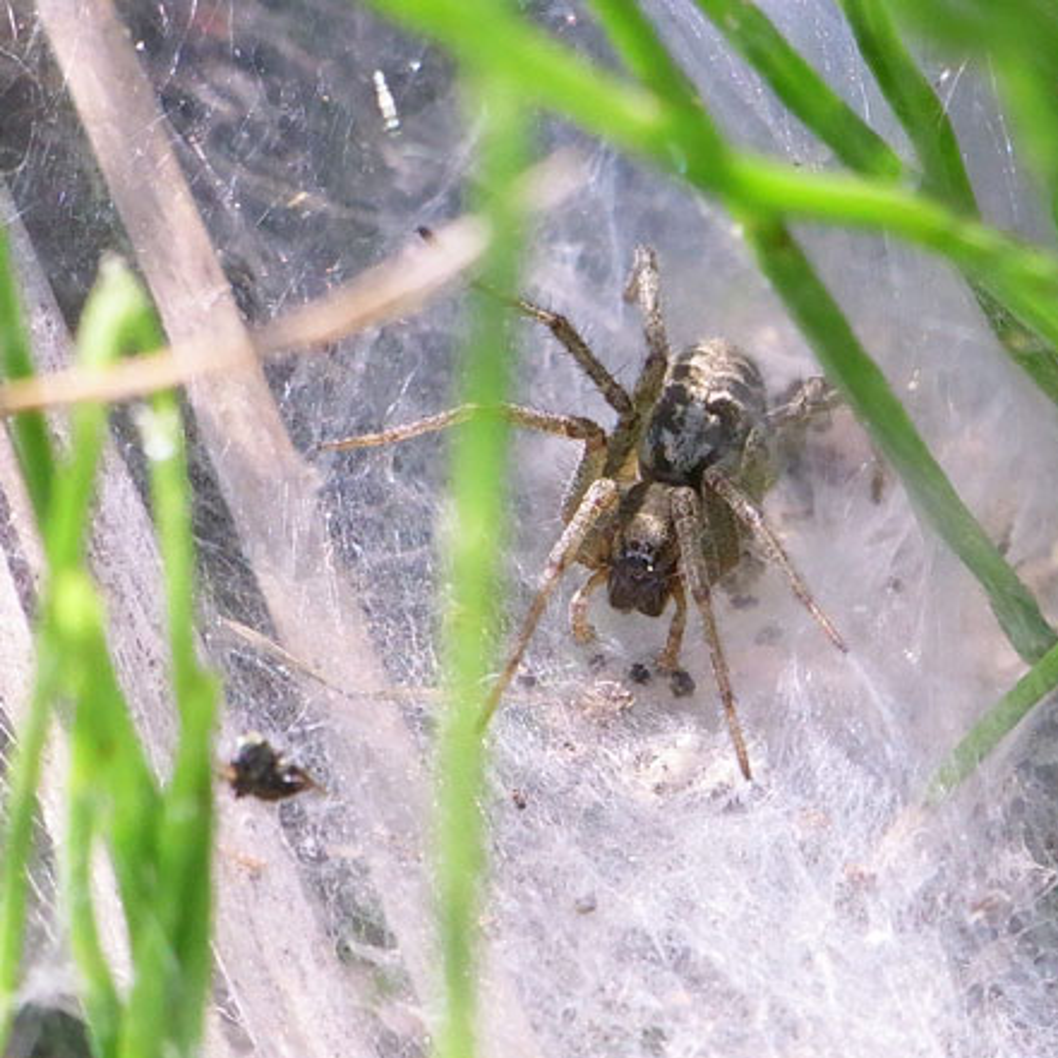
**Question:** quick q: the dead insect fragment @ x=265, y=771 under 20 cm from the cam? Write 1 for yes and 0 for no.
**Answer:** 1

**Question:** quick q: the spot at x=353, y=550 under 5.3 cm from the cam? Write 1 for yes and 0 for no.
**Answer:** 0

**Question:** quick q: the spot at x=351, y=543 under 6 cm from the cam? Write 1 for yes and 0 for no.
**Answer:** 0

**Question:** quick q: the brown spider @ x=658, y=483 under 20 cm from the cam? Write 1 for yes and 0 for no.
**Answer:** 1

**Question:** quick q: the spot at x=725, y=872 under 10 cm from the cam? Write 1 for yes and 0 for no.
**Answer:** 1

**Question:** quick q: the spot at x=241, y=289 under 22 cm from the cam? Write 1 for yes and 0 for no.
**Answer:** 1

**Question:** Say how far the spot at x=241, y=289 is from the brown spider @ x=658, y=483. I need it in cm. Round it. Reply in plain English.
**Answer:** ~2 cm

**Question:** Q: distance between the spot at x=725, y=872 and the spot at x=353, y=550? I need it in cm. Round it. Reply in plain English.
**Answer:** It comes to 2 cm.

